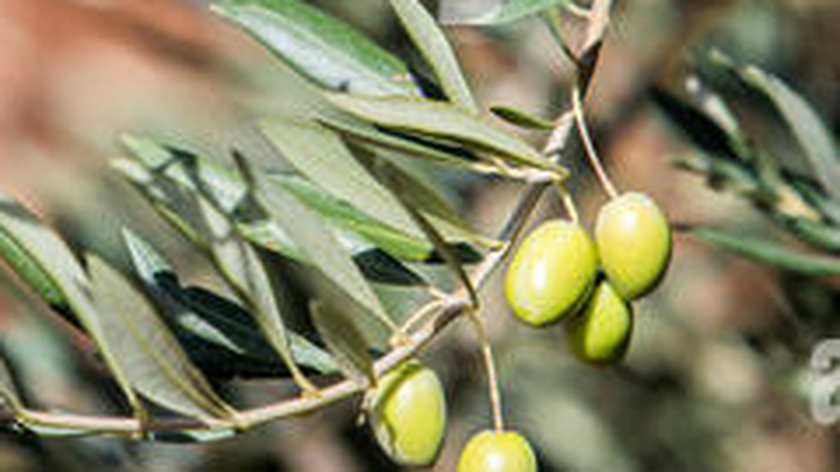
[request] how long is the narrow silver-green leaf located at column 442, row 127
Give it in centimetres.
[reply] 4.4
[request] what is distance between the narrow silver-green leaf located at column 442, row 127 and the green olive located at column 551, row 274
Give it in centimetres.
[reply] 3.9
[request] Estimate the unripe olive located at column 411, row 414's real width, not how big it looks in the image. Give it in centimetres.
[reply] 1.5
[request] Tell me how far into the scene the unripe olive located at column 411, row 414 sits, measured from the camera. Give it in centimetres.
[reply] 44.7
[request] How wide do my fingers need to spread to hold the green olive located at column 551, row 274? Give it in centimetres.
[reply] 1.6
